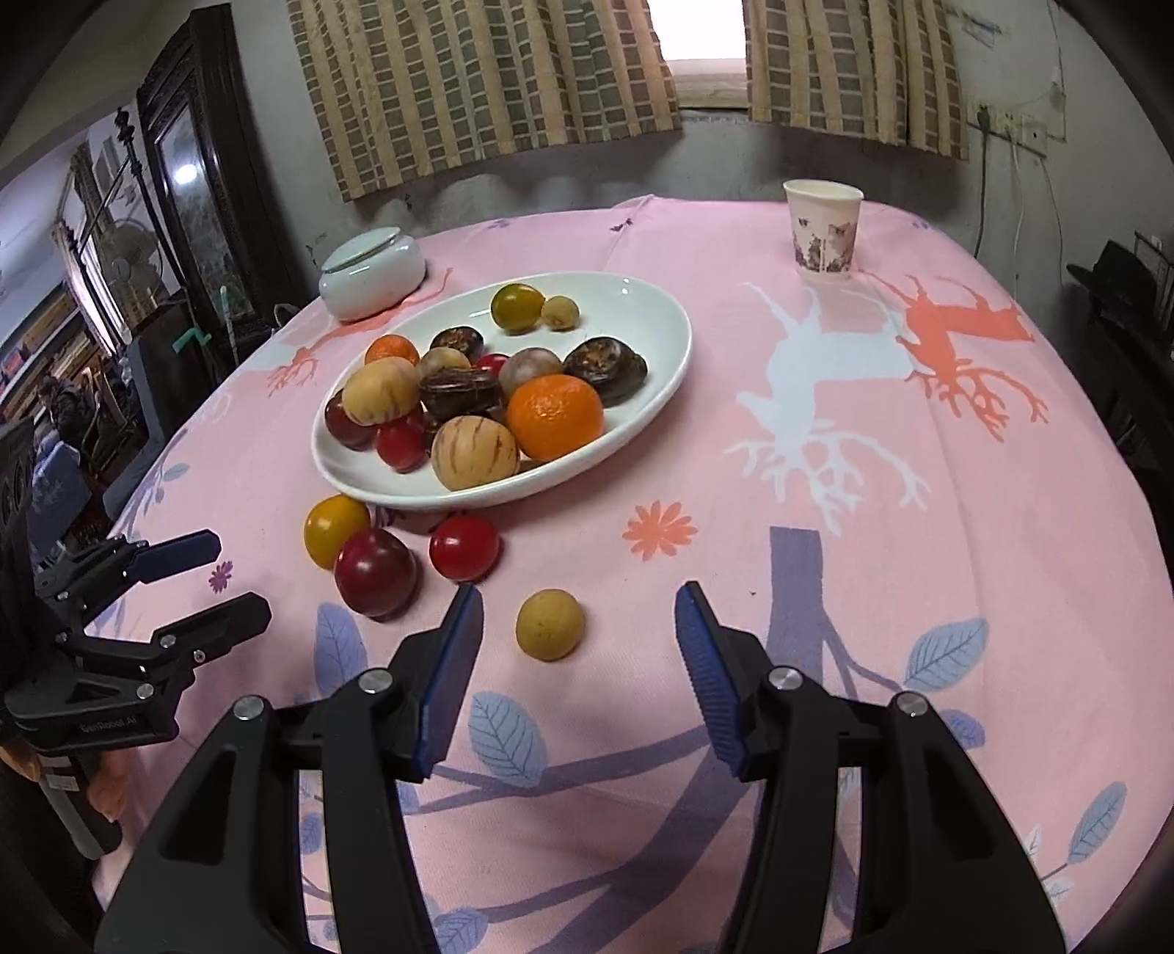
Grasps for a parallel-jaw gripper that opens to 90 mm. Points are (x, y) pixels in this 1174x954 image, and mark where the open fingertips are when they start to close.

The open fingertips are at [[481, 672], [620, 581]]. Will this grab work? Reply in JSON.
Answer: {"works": true}

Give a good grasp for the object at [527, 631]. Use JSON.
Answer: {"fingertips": [[500, 664], [605, 594]]}

